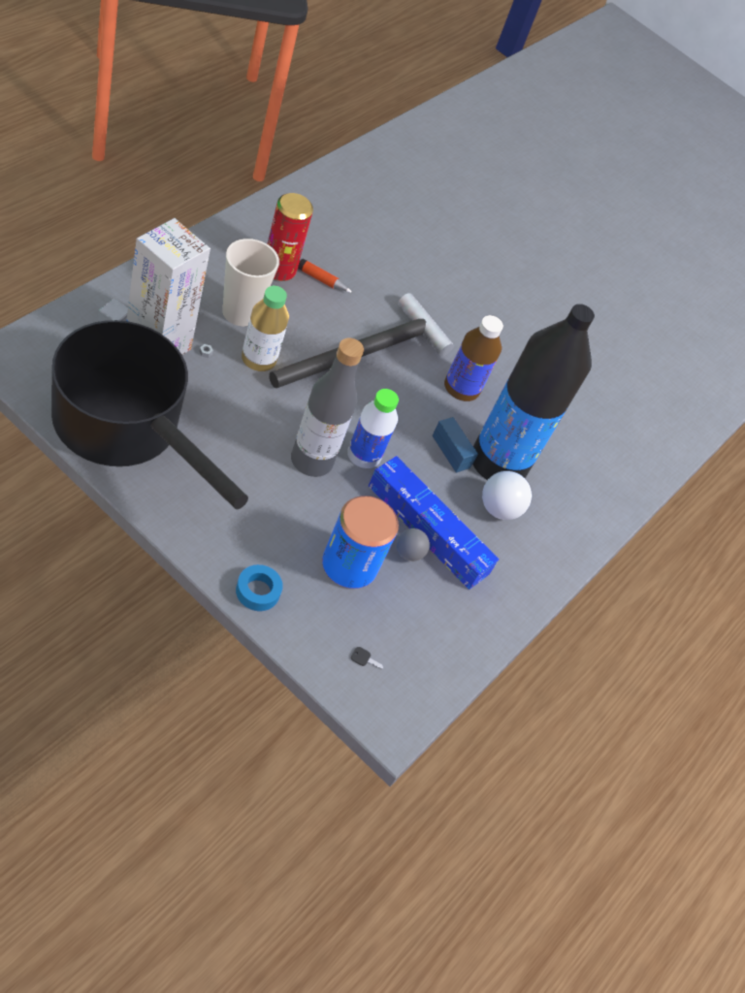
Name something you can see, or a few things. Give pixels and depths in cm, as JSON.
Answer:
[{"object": "key", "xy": [364, 657], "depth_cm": 148.2}]

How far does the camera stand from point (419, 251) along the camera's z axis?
6.344 ft

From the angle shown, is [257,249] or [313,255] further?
[313,255]

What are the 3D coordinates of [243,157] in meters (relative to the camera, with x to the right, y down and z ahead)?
(-0.315, -0.830, 2.945)

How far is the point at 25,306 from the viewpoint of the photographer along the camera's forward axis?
98.82 inches

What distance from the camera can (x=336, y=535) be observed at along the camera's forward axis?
4.862 feet

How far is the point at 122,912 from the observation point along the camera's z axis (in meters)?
1.873

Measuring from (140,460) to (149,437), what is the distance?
0.046m

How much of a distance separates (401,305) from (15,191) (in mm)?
1263

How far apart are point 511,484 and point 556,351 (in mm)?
206

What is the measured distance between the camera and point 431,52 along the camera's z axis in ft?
11.134

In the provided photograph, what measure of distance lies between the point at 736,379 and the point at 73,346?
105.2 cm

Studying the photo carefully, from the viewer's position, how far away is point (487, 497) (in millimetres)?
1629

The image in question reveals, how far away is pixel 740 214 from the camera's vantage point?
2.207 metres

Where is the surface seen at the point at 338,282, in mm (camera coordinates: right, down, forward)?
(-52, -324, 1826)

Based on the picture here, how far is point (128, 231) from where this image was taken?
270.7 cm

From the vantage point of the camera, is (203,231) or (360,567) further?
(203,231)

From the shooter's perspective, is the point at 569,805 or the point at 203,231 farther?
the point at 569,805
